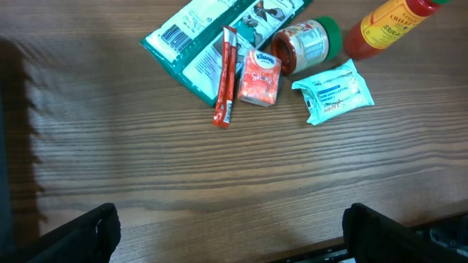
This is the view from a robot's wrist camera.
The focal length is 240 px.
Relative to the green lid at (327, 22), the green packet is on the left in the image.
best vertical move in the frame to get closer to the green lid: up
